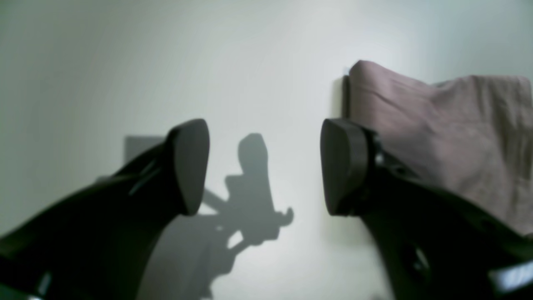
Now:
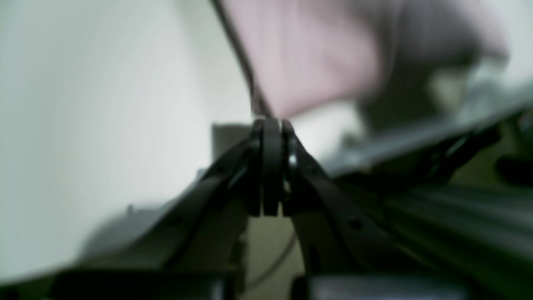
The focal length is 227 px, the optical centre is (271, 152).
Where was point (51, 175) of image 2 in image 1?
out of view
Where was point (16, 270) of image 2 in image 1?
out of view
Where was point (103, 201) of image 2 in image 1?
out of view
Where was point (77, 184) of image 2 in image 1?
out of view
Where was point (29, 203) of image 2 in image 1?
out of view
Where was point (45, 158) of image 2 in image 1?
out of view
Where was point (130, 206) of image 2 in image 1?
out of view
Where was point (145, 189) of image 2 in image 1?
out of view
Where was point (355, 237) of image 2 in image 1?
on the gripper
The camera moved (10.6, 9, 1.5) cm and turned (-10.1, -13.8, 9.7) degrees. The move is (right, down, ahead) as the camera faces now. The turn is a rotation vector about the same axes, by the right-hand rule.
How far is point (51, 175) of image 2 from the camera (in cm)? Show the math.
Match in image 1: out of view, so can't triangulate
Depth by eye ~ 19.0 cm
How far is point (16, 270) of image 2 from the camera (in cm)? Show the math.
Match in image 1: out of view, so can't triangulate
Depth by eye ~ 19.0 cm
